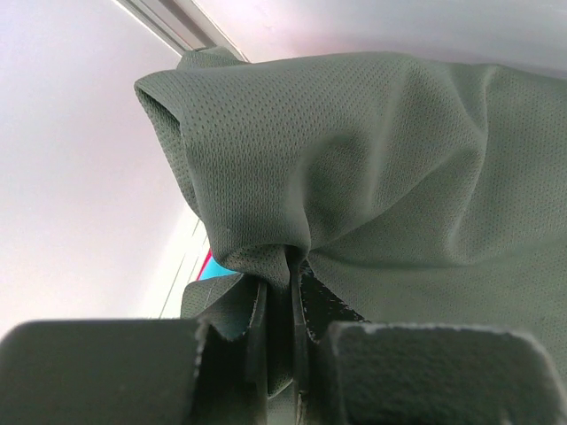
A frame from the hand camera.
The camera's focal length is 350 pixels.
Q: checking depth order, the surface at (315,278) or the surface at (545,276) nearer the camera? Reply in plain English.
A: It looks like the surface at (315,278) is nearer.
Q: If you stretched a string from the surface at (547,339) straight to the surface at (545,276), how long would it be? Report lengths in centimeters. Reply in plain English.
A: roughly 3.3cm
Q: The surface at (89,238) — depth? Report lengths in centimeters. Reply in plain English.
A: About 31.3cm.
Q: Are the camera and the surface at (50,61) separated by more than 60cm?
A: no
Q: Let me know the depth of the surface at (240,169). Report lengths in centimeters. Reply in plain English.
A: It's roughly 9.2cm from the lens.
Q: I need to know: is the surface at (547,339) nearer the camera than the surface at (120,104) is?
A: yes
